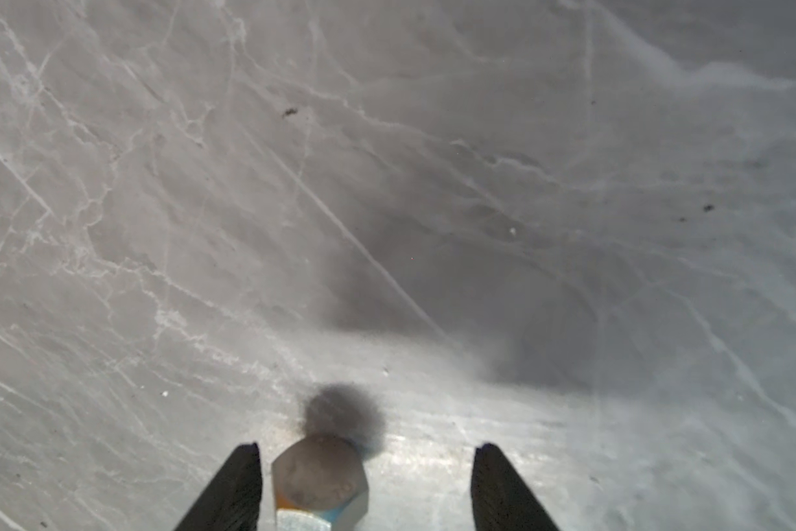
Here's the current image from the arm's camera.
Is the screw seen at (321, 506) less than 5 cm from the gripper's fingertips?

Yes

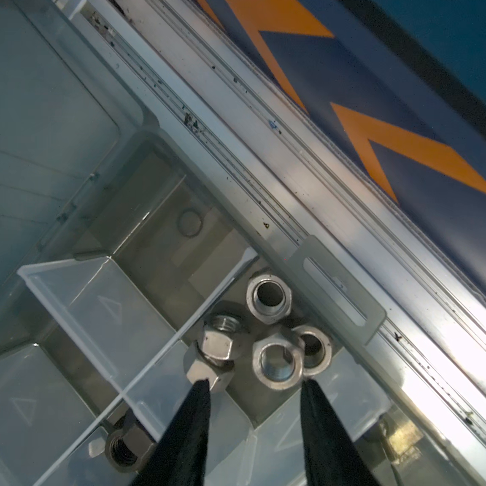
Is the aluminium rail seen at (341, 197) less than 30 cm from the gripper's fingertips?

Yes

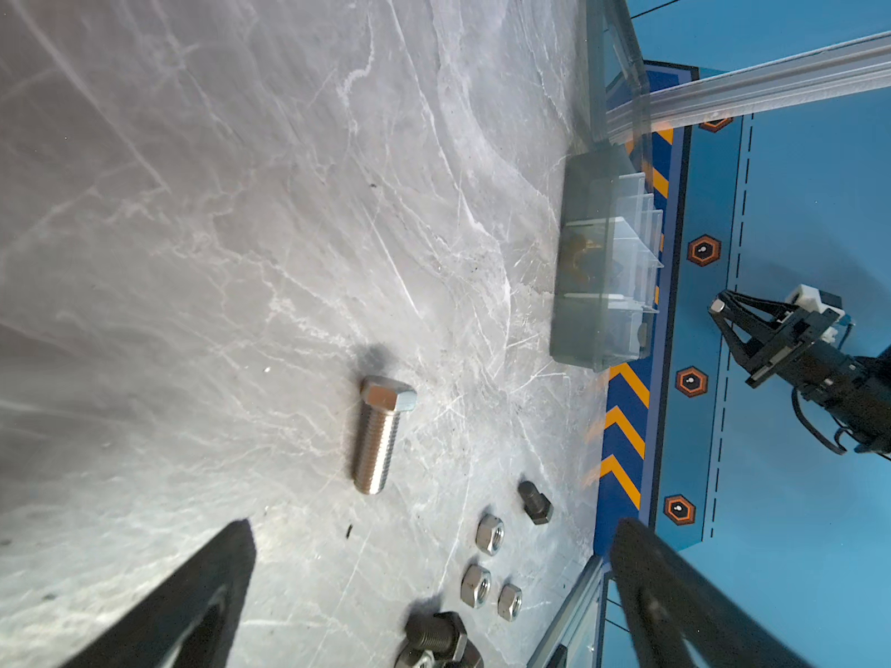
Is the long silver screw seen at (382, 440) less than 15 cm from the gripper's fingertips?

Yes

